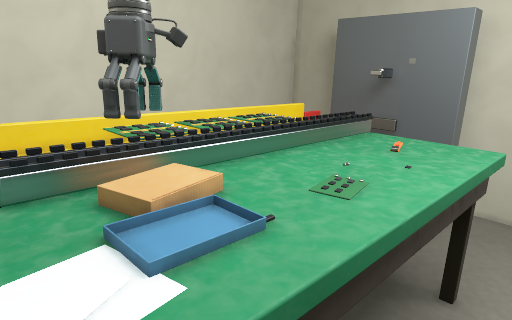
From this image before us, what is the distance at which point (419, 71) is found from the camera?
271.7 centimetres

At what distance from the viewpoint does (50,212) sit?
0.788 m

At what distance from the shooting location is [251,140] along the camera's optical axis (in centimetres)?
133.1

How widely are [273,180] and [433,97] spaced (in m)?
2.140

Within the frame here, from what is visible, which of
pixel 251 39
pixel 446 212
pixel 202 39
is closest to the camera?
pixel 446 212

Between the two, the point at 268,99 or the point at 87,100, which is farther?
the point at 268,99

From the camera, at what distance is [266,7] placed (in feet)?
11.166

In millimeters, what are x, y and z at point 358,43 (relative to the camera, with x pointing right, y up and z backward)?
(893, 1014, -3038)

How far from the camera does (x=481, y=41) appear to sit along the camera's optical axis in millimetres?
2600

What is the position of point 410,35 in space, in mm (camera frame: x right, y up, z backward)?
(1206, 972, -2723)

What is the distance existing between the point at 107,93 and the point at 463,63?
2.689 m

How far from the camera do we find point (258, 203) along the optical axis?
881mm

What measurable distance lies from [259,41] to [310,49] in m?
0.598

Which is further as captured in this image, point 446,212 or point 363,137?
point 363,137

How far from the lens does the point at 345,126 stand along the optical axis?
1793 mm

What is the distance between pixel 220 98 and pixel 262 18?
913mm

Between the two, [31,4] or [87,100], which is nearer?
[31,4]

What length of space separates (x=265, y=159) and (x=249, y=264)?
0.734 m

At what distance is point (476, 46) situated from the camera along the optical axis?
262.8cm

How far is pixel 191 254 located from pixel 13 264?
0.962 feet

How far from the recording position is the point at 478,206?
9.137 feet

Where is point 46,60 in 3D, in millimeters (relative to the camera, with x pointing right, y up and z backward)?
(-1318, 626, -2195)

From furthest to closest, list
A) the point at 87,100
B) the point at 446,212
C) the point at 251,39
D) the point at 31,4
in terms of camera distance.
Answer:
the point at 251,39 > the point at 87,100 > the point at 31,4 > the point at 446,212
